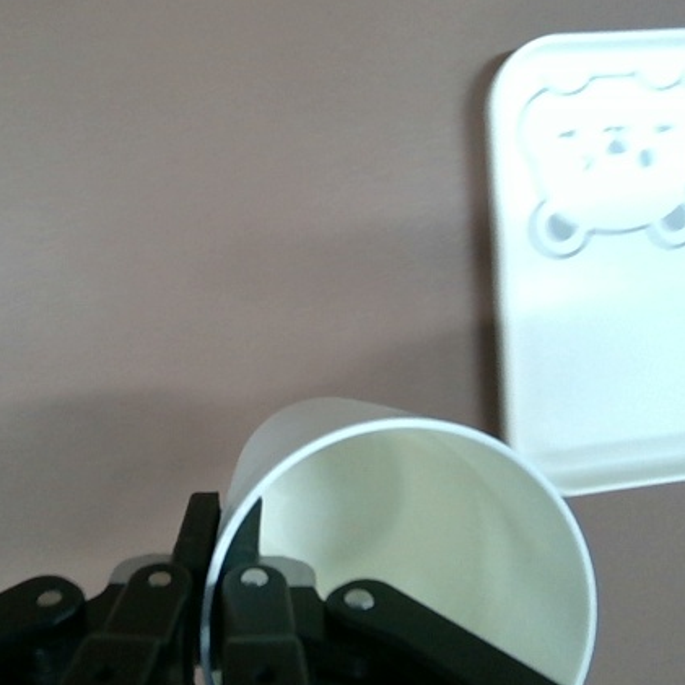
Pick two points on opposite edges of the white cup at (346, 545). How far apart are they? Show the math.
Actual size ≈ 8.2 cm
Edges: (214, 547), (584, 543)
Size in pixels = √((584 - 214)² + (547 - 543)²) = 370 px
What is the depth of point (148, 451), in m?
0.298
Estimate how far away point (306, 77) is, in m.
0.294
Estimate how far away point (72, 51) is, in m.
0.281
